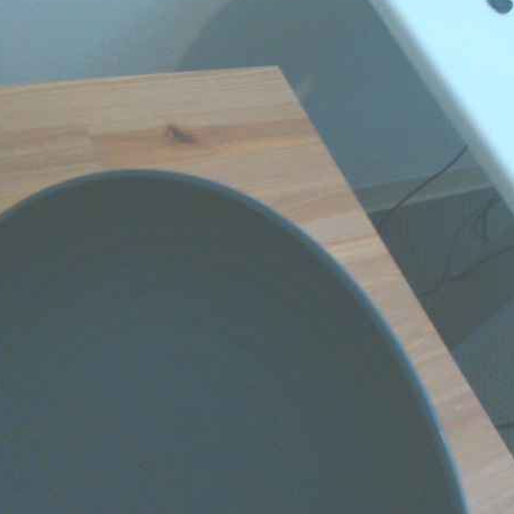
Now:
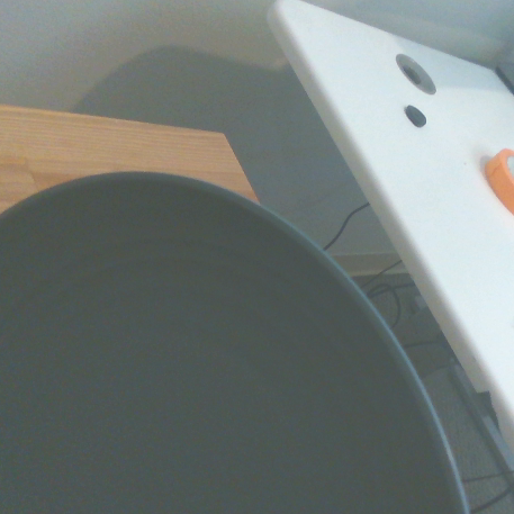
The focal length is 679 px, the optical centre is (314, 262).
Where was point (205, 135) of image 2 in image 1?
[257, 71]
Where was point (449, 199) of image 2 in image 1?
out of view
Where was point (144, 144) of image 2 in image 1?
[195, 91]
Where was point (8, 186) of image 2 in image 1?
[70, 151]
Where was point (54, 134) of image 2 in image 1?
[110, 98]
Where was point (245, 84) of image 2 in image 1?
[336, 5]
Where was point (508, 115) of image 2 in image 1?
out of view
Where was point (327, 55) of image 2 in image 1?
out of view
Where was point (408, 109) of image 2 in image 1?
out of view
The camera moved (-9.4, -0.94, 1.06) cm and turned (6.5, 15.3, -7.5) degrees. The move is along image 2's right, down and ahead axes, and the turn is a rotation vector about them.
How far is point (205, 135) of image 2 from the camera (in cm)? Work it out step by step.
Match in image 1: (257, 71)
Lens distortion: small
With the camera's turn undone = (257, 71) rotated by (-6.5, -15.3, 7.5) degrees = (92, 126)
Shift in x = 92 - 205 = -113 px
Pixels from centre = 92 - 314 = -222 px
Depth = (focal length * move right - pixels from centre * move ahead) / shift = (679 * (-9.4) - (-222) * 1.06) / (-113) = (-6382.6 - (-235.32)) / (-113) = -6147.28 / (-113) = 54.4 cm
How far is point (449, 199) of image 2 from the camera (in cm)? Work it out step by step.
Match in image 1: out of view, so can't triangulate
Depth: about 72.4 cm
